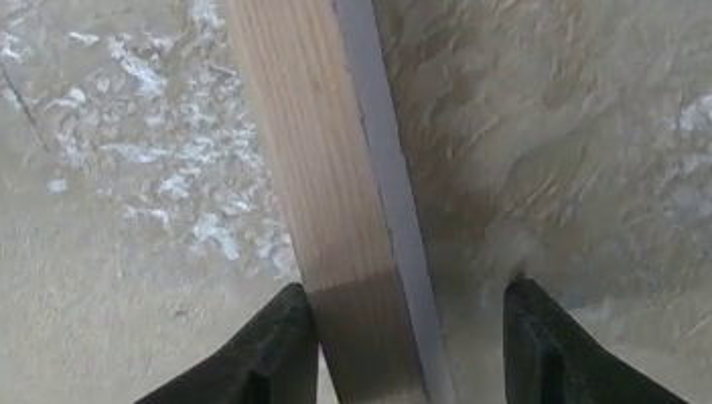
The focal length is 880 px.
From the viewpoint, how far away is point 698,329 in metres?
0.148

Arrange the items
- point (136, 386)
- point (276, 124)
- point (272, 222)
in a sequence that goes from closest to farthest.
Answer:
1. point (276, 124)
2. point (272, 222)
3. point (136, 386)

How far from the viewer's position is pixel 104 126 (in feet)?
0.481

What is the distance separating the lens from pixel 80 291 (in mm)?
164

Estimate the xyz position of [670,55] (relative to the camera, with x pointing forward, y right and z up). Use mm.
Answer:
(126, 46, 21)

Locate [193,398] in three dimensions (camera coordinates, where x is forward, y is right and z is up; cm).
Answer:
(9.4, -1.7, -2.1)

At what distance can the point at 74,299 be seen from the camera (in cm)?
16.5

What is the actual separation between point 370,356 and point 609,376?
0.049 meters

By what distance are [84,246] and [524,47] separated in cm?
8.4

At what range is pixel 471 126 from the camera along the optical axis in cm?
13.6

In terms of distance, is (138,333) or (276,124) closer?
(276,124)

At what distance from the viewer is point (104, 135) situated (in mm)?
147

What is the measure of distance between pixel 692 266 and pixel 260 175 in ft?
0.239

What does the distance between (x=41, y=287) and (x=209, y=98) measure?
52 mm

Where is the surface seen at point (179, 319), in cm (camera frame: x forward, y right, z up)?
(16.4, -3.2, -2.2)

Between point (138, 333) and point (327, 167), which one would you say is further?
point (138, 333)

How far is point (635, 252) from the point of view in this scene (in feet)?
0.468

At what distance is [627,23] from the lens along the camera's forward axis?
4.91 inches

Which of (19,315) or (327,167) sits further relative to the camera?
(19,315)

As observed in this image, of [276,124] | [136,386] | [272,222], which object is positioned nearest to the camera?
[276,124]

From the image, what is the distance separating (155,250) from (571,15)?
81 millimetres

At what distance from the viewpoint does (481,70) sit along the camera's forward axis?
132 millimetres

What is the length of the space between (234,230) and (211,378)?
5.5cm
